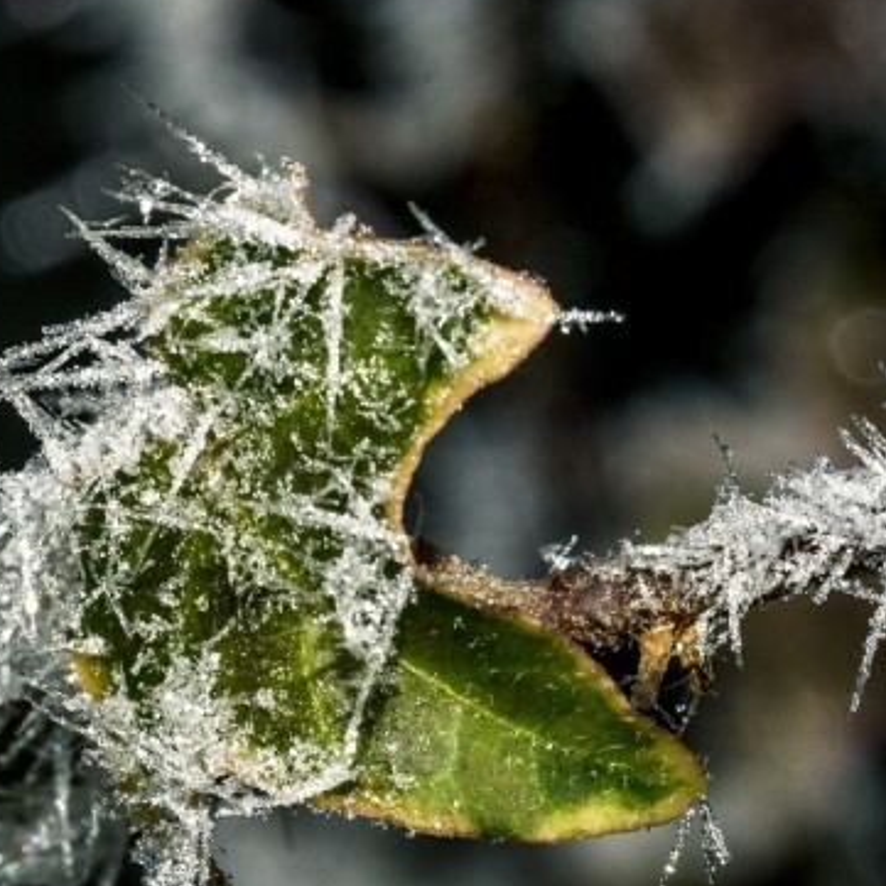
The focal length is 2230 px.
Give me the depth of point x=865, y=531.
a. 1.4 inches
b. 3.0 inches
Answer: b.
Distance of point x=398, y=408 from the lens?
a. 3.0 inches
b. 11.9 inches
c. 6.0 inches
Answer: a.
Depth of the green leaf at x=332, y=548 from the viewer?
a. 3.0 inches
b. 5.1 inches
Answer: a.
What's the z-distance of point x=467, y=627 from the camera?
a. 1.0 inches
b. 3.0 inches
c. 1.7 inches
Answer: b.
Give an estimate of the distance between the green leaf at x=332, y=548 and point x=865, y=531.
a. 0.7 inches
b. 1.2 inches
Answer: a.
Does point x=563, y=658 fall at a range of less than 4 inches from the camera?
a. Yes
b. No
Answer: a.
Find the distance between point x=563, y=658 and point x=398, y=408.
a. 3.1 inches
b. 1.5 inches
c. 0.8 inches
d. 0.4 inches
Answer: d.
